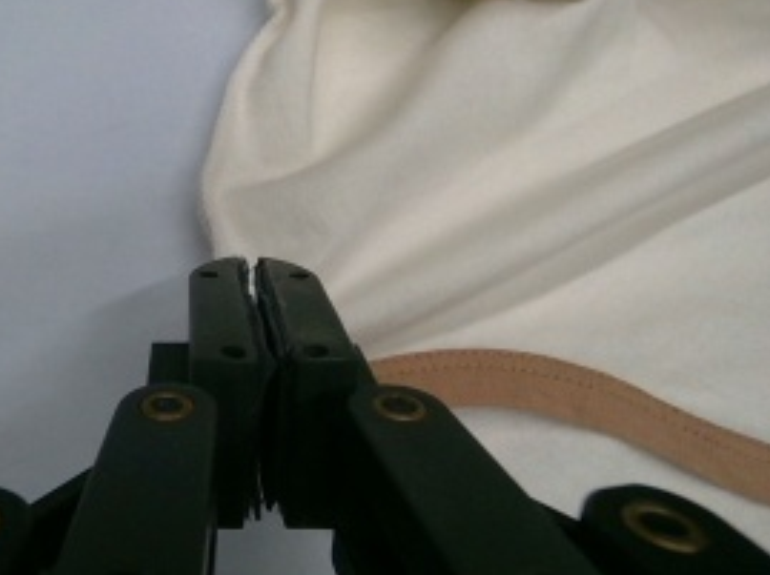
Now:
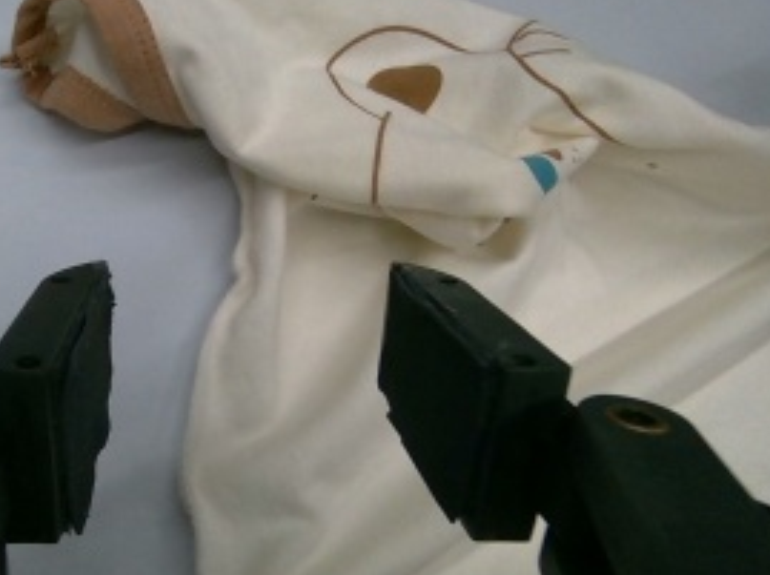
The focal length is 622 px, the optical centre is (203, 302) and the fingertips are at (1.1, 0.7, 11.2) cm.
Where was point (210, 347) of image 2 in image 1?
[240, 80]
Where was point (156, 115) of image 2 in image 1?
out of view
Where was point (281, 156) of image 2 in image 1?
out of view
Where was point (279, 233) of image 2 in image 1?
out of view
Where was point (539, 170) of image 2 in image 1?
out of view
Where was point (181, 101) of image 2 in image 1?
out of view
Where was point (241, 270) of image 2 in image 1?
[277, 5]
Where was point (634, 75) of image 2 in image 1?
out of view
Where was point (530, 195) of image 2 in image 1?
out of view
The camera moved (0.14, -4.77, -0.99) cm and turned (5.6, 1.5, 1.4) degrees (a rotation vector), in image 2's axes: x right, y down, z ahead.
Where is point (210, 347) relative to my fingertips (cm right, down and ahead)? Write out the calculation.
Same point in image 1: (240, 80)
Lens distortion: small
Corrected for the turn = (240, 80) rotated by (-5.6, -1.5, -1.4) degrees = (218, 146)
Shift in y = 146 - 347 = -201 px
Pixels from centre = 146 - 302 = -156 px
Depth = (focal length × move down - pixels from centre × move ahead) / shift = (622 × (-4.77) - (-156) × (-0.99)) / (-201) = (-2966.94 - 154.44) / (-201) = -3121.38 / (-201) = 15.5 cm
Right of the camera = (x - centre x) × depth / focal length = (210 - 203) × 15.5 / 622 = 0.2 cm
Down from the camera = (y - centre y) × depth / focal length = (347 - 302) × 15.5 / 622 = 1.1 cm
Offset = (right, down, depth) - fingertips = (0.2, 1.1, 15.5) - (1.1, 0.7, 11.2) = (-0.9, 0.4, 4.3) cm
Between the fingers? no
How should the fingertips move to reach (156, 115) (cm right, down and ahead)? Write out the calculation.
Same point in image 1: out of view, so can't triangulate
Depth ≈ 16.6 cm
Right of the camera = (x - centre x) × depth / focal length = (156 - 203) × 16.6 / 622 = -1.3 cm
Down from the camera = (y - centre y) × depth / focal length = (115 - 302) × 16.6 / 622 = -5.0 cm
Offset = (right, down, depth) - fingertips = (-1.3, -5.0, 16.6) - (1.1, 0.7, 11.2) = (-2.4, -5.7, 5.4) cm
Between the fingers? no
